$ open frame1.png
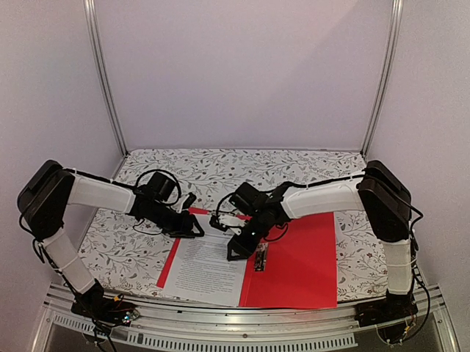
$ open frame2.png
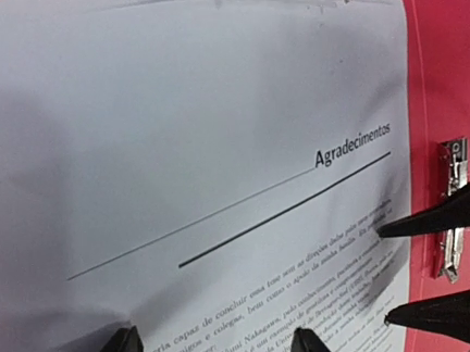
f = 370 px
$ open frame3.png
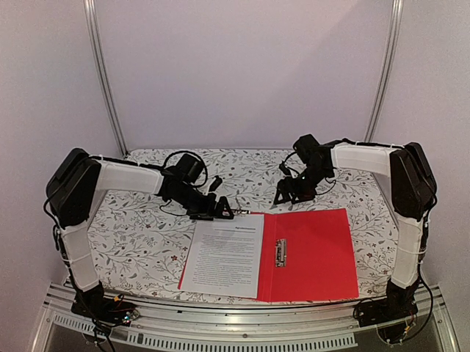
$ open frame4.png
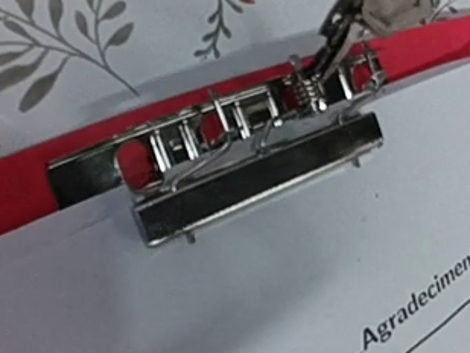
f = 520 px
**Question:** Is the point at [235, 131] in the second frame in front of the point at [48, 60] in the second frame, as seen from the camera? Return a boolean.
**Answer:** False

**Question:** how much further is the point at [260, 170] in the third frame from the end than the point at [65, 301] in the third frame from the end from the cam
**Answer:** About 1.4 in further away.

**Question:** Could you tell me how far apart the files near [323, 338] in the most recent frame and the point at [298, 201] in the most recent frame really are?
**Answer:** About 1.5 in, straight-line.

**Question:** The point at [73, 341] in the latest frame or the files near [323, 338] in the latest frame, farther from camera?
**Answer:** My answer is the files near [323, 338] in the latest frame.

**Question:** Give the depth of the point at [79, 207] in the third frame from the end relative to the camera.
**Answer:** Its depth is about 3.5 in.

